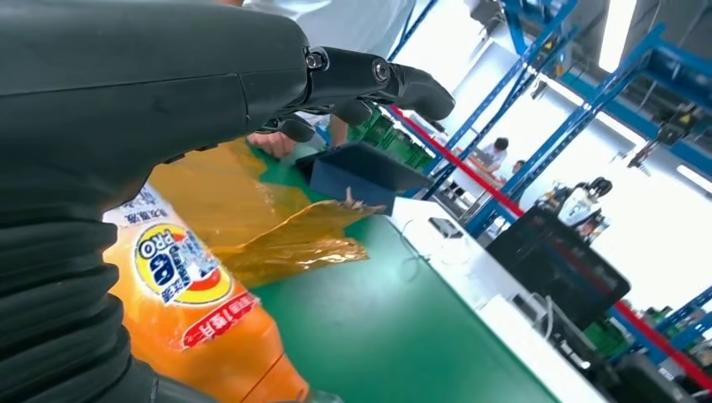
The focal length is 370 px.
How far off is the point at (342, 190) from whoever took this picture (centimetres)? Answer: 73.7 centimetres.
